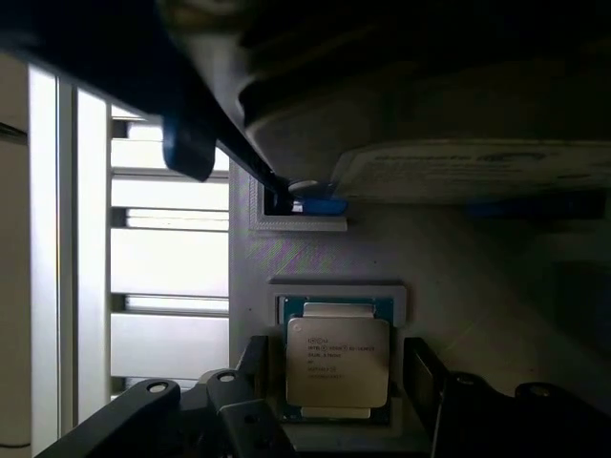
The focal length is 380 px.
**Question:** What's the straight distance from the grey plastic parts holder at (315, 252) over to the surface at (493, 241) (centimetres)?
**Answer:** 7.8 centimetres.

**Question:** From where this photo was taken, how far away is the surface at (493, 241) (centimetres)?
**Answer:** 16.3 centimetres.

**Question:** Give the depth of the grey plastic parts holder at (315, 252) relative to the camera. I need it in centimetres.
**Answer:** 16.4 centimetres.

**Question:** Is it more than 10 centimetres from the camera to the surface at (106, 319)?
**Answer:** Yes.

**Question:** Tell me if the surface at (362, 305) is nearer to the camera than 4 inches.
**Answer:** No.

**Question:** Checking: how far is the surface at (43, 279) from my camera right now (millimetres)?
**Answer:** 171 millimetres.

